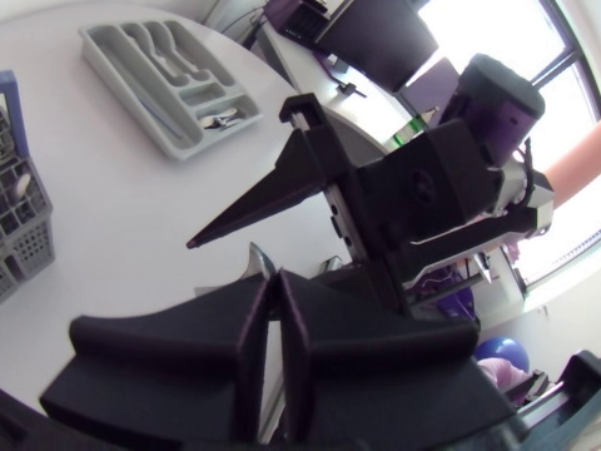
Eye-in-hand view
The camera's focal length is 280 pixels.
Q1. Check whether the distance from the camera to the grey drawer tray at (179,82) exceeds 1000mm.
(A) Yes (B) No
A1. (B)

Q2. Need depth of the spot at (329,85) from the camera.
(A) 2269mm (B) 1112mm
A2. (B)

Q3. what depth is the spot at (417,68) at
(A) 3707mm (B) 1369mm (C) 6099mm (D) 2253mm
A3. (B)

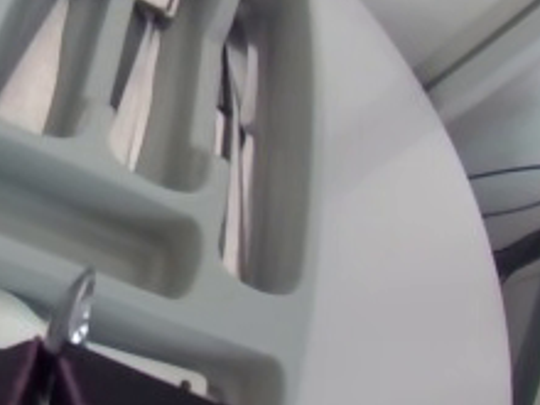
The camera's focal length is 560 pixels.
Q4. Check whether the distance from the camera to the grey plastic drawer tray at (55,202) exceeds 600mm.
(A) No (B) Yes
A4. (A)

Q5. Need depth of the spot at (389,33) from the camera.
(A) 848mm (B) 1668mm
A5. (A)

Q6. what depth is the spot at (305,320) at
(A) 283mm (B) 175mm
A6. (A)

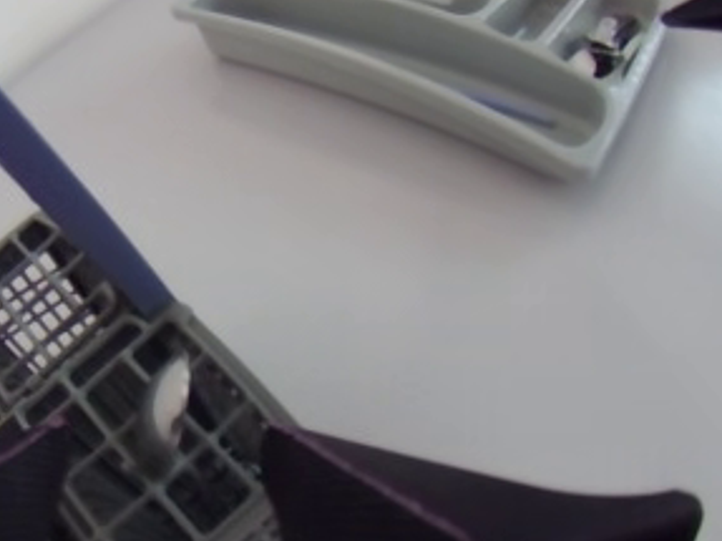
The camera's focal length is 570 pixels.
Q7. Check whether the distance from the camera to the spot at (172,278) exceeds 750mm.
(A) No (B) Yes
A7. (A)

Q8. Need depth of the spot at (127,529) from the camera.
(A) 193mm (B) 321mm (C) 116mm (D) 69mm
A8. (C)

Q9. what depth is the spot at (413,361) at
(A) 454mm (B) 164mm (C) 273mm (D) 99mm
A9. (C)

